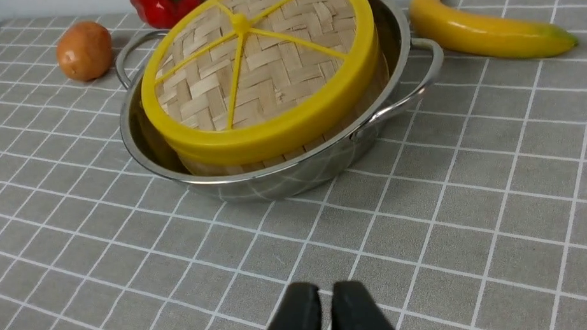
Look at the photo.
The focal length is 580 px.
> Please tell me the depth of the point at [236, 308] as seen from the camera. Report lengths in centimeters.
46.8
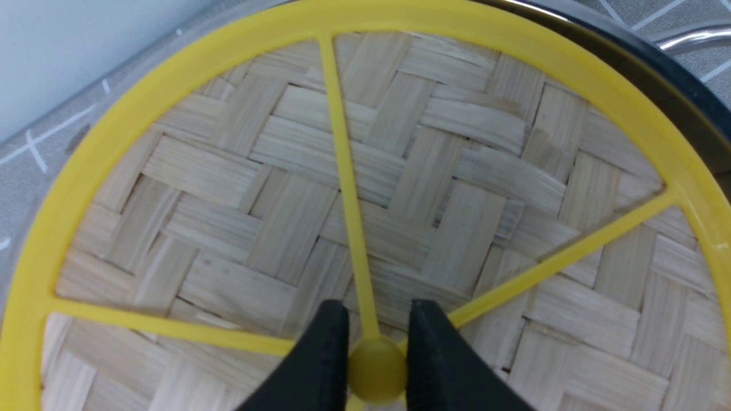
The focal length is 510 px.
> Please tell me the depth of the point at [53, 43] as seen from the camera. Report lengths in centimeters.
22.6
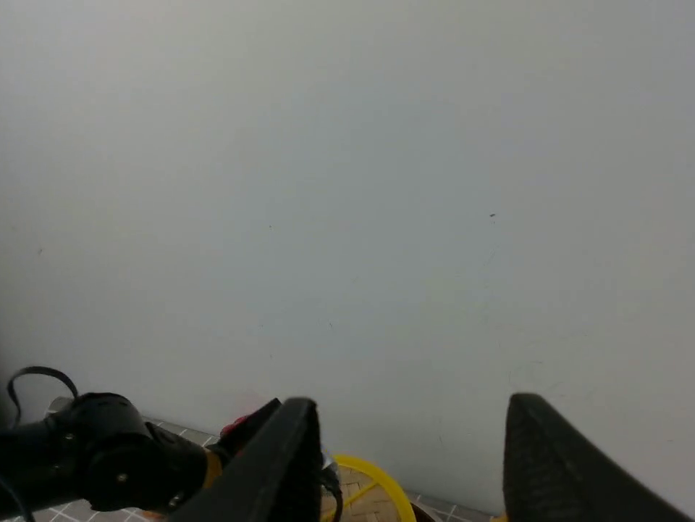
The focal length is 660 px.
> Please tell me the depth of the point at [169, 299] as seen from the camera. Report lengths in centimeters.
90.1
